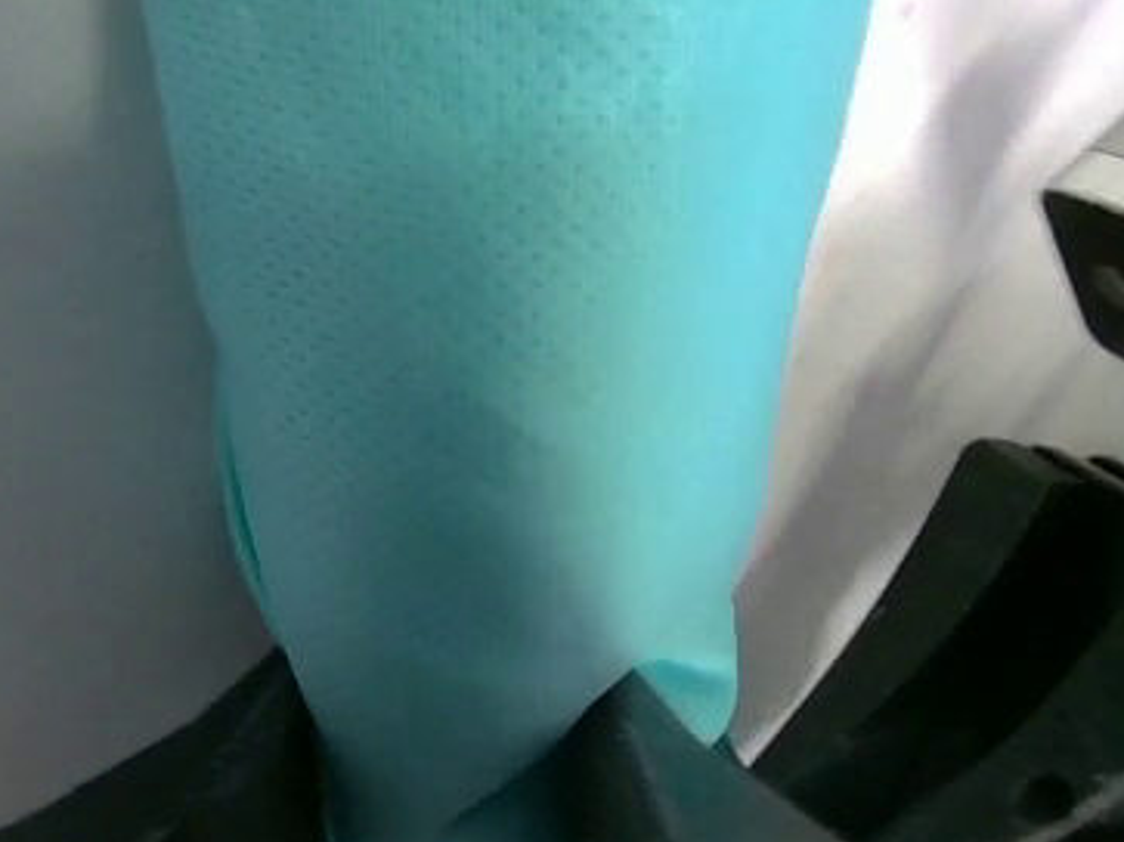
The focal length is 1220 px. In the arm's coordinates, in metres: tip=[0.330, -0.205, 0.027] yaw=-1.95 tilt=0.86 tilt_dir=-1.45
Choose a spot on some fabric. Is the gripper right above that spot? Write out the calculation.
Fabric: at (503, 32)
Going straight down, the gripper lands at: (356, 601)
Gap right in the image ≈ -0.015 m (as if seen from straight overhead; perspective puts the point's pixel right of the landing spot)
Gap up in the image ≈ 0.077 m
Image right, in the arm's axes = (cos(yaw), sin(yaw)) = (cos(-1.95), sin(-1.95)) = (-0.370, -0.929)
Image up, in the arm's axes = (-sin(yaw), cos(yaw)) = (0.929, -0.370)
Move = gap right × image right + gap up × image up = -0.015 × (-0.370, -0.929) + 0.077 × (0.929, -0.370) = (0.077, -0.015) m
Goal = tip + move = (0.330, -0.205) + (0.077, -0.015) = (0.407, -0.220) m
Distance to move = √(0.077² + (-0.015)²) = 0.078 m
Lined up (within 0.02 m)? 0.078 ≥ 0.02, so no
